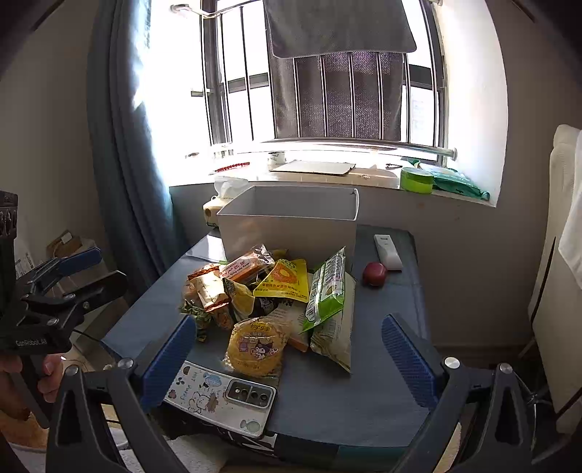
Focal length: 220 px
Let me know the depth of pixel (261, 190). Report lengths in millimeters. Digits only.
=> 613
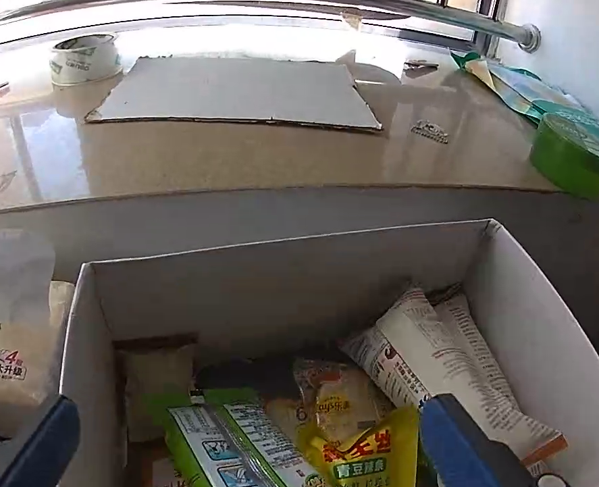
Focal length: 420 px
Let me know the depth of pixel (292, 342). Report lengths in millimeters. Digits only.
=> 305
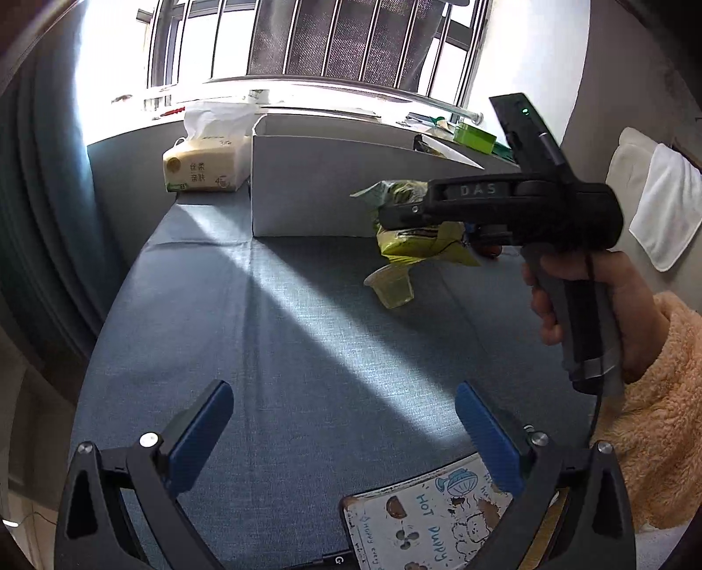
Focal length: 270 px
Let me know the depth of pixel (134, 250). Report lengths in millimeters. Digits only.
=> 505
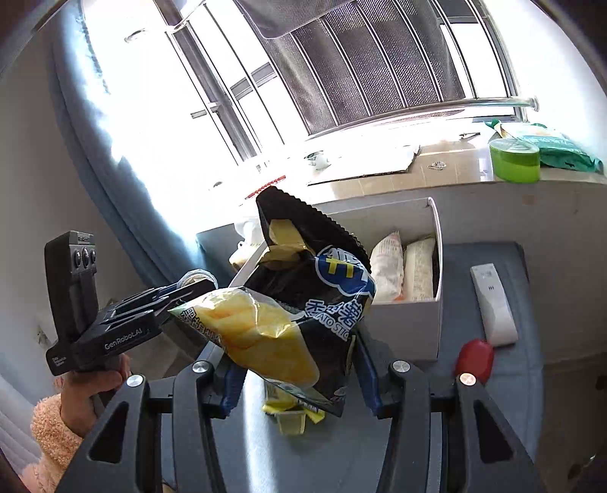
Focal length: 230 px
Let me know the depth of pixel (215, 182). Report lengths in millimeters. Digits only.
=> 847
